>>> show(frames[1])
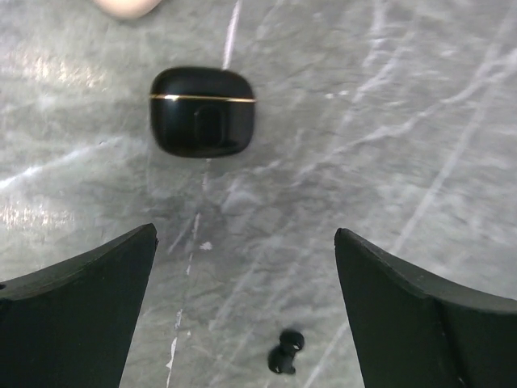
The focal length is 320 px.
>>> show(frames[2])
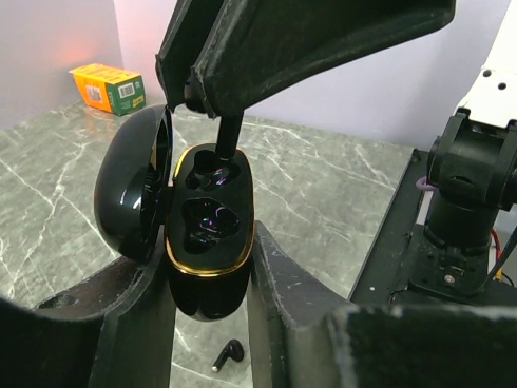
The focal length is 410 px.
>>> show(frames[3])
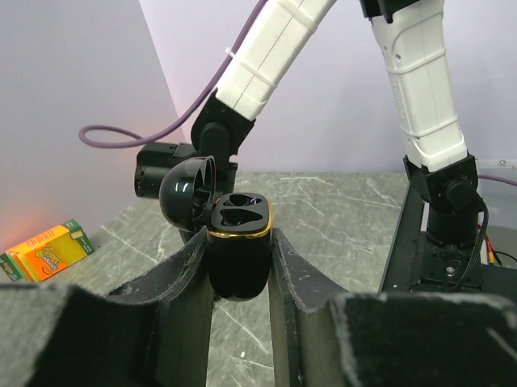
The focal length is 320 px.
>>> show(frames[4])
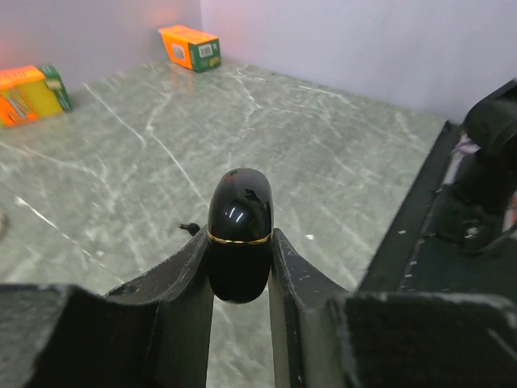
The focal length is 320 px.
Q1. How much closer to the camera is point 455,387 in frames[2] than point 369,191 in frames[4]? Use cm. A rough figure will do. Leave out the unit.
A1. 41

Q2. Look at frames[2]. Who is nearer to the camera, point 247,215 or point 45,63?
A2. point 247,215

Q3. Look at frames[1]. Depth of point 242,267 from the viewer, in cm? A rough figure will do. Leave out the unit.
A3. 21

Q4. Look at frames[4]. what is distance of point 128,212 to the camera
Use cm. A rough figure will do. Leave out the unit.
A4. 41

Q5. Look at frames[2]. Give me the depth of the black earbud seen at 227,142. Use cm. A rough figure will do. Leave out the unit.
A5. 12

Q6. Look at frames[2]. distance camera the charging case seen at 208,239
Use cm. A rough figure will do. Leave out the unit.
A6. 11

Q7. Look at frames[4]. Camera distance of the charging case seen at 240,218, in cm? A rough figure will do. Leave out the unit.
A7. 11

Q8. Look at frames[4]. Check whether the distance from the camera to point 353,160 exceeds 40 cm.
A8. Yep.

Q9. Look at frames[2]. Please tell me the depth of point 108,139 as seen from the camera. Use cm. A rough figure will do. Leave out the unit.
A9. 72

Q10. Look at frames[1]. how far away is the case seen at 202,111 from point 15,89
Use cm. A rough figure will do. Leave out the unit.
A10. 8

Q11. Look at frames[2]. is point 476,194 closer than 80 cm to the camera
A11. Yep.

